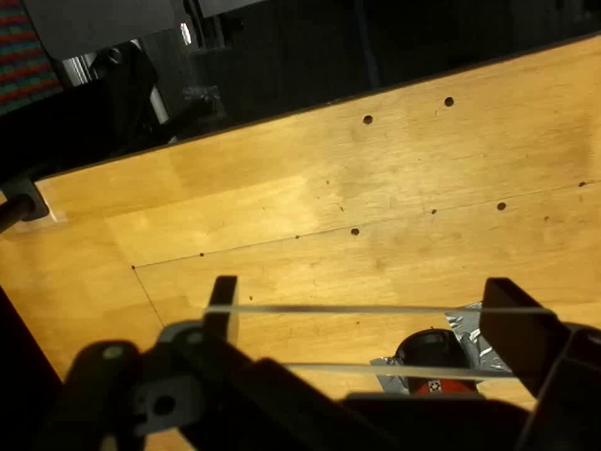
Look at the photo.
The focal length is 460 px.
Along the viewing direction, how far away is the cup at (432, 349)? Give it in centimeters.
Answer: 58.3 cm
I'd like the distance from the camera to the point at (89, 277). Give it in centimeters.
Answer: 62.8 cm
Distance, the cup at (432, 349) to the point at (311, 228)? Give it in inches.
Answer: 8.5 in
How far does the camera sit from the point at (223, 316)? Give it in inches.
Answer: 5.0 in
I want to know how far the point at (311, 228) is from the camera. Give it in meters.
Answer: 0.548 m
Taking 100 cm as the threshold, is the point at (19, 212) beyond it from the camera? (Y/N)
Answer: N
